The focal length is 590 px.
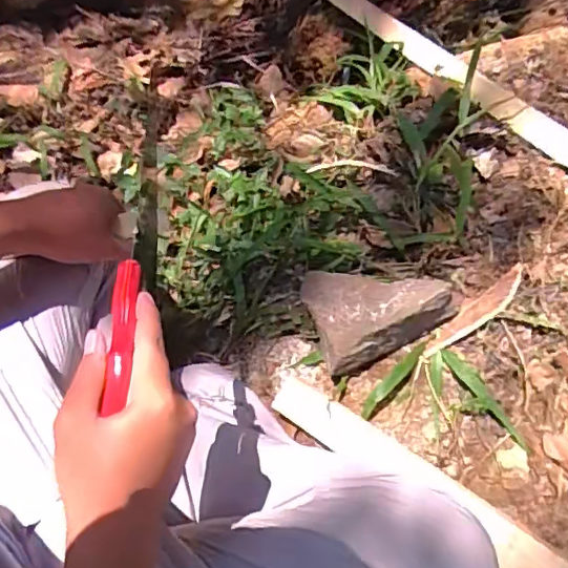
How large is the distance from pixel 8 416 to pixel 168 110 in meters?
1.004

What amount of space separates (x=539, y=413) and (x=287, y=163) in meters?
0.497

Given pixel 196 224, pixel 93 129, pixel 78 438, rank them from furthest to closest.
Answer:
pixel 93 129, pixel 196 224, pixel 78 438

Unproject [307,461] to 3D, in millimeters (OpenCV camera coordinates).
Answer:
(24, 183, 610)

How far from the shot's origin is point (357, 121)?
86.8 cm

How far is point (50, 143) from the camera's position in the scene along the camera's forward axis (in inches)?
50.61

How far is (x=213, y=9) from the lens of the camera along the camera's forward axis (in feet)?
5.618

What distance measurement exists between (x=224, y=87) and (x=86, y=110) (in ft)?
1.087

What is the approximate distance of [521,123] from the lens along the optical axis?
76.2cm

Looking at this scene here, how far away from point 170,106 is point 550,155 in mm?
900

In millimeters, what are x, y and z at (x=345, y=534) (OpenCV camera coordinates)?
(51, 207, 487)

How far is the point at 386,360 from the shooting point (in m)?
0.720

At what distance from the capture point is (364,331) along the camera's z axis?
0.671 metres

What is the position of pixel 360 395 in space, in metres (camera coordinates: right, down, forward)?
(0.093, 0.135, 0.717)

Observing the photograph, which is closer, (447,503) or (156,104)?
(447,503)

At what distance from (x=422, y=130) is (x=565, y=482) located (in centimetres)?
47.4

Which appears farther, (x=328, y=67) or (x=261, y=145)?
(x=328, y=67)

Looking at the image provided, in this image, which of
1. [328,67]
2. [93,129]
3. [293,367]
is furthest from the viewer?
[93,129]

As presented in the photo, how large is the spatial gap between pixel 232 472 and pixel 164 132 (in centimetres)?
95.8

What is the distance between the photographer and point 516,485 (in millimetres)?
664

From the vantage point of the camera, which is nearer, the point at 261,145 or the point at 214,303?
the point at 214,303

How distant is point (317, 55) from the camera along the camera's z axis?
1213 millimetres

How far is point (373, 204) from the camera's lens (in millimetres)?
781
